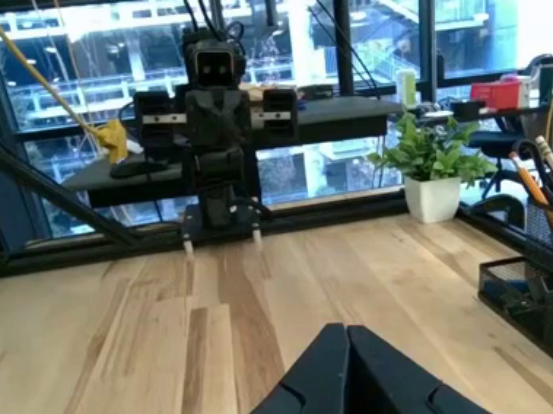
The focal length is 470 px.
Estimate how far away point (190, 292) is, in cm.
58.9
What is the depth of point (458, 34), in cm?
351.6
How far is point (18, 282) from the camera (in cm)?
68.4
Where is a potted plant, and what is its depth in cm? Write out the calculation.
Position in the image: (431, 159)
Edges: (405, 191), (466, 124)
Apparent span = sqrt((466 - 405)**2 + (191 - 124)**2) = 91 px
Real span ~ 13.2 cm
Depth = focal length * real span / apparent span = 470 * 13.2 / 91 = 68.2 cm
